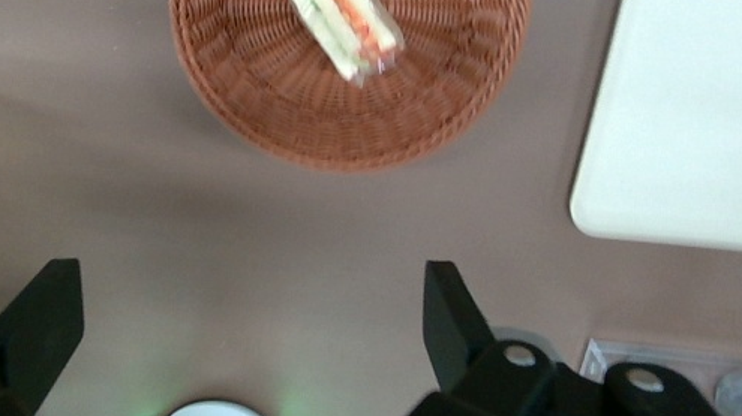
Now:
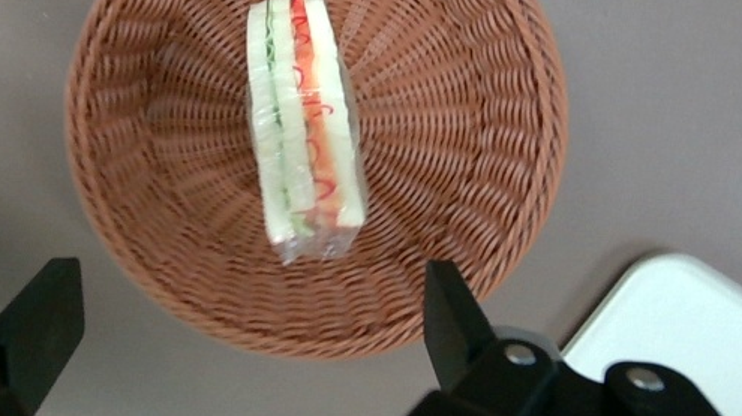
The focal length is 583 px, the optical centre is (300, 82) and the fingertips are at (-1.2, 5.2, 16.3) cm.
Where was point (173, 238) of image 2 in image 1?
[293, 125]
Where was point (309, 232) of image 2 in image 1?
[366, 63]
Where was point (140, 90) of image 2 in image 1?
[224, 39]
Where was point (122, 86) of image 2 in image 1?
[211, 40]
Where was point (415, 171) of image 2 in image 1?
[431, 1]
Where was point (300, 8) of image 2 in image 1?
out of view
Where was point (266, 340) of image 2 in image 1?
[384, 158]
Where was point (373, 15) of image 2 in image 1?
out of view
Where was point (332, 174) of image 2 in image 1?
[363, 22]
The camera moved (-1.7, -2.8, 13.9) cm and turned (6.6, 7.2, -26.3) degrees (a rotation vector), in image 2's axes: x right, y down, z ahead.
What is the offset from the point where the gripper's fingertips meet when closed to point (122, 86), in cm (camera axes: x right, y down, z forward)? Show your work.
In image 1: (211, 40)
Lens distortion: small
Corrected for the turn = (211, 40) rotated by (-6.6, -7.2, 26.3) degrees = (151, 52)
Parallax in y = 52 - 86 = -34 px
Pixels from centre = 52 - 82 = -30 px
Depth = (focal length * move down - pixels from centre * move ahead) / parallax = (583 * (-2.8) - (-30) * 13.9) / (-34) = (-1632.4 - (-417)) / (-34) = -1215.4 / (-34) = 35.7 cm
Right of the camera = (x - centre x) * depth / focal length = (122 - 300) * 35.7 / 583 = -10.9 cm
Down from the camera = (y - centre y) * depth / focal length = (86 - 82) * 35.7 / 583 = 0.2 cm
From the fingertips = (right, down, depth) - fingertips = (-10.9, 0.2, 35.7) - (-1.2, 5.2, 16.3) = (-9.7, -5.0, 19.4) cm
Between the fingers? no
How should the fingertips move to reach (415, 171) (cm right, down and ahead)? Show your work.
In image 1: (431, 1)
Lens distortion: small
Corrected for the turn = (431, 1) rotated by (-6.6, -7.2, 26.3) degrees = (364, 116)
Parallax in y = 116 - 171 = -55 px
Pixels from centre = 116 - 82 = 34 px
Depth = (focal length * move down - pixels from centre * move ahead) / parallax = (583 * (-2.8) - 34 * 13.9) / (-55) = (-1632.4 - 472.6) / (-55) = -2105 / (-55) = 38.3 cm
Right of the camera = (x - centre x) * depth / focal length = (415 - 300) * 38.3 / 583 = 7.6 cm
Down from the camera = (y - centre y) * depth / focal length = (171 - 82) * 38.3 / 583 = 5.8 cm
From the fingertips = (right, down, depth) - fingertips = (7.6, 5.8, 38.3) - (-1.2, 5.2, 16.3) = (8.8, 0.6, 22.0) cm
Between the fingers? no
